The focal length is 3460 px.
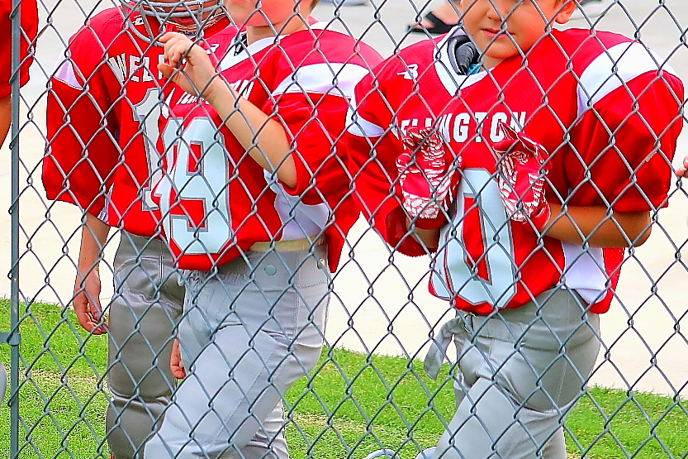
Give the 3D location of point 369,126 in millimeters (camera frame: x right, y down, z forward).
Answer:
(40, -163, 5476)

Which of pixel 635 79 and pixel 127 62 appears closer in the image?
pixel 635 79

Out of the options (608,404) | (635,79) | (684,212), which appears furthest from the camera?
(684,212)

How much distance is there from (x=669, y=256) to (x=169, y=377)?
4.60 metres

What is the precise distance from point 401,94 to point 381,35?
10799mm

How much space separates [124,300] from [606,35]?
1405mm

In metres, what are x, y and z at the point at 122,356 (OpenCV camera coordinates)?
(-0.41, 0.23, 6.35)

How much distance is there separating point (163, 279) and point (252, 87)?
0.64m

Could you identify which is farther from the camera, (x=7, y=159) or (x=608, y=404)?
(x=7, y=159)

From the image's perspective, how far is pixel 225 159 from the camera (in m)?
5.71

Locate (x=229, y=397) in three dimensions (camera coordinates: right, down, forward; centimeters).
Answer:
(-19, 28, 573)

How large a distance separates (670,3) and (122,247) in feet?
38.3

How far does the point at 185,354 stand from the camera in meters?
6.02

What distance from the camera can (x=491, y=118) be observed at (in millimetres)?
5218

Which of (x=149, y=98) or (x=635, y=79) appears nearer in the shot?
(x=635, y=79)

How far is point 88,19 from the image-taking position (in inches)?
235

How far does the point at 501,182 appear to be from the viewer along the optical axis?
5.19m

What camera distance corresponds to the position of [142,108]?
19.8ft

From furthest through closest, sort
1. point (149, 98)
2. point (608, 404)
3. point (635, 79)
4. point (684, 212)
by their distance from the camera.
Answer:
1. point (684, 212)
2. point (608, 404)
3. point (149, 98)
4. point (635, 79)

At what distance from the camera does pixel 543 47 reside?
532 centimetres

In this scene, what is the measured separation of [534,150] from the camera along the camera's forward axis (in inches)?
204

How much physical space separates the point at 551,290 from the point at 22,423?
339 centimetres

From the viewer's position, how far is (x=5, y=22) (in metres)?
5.96
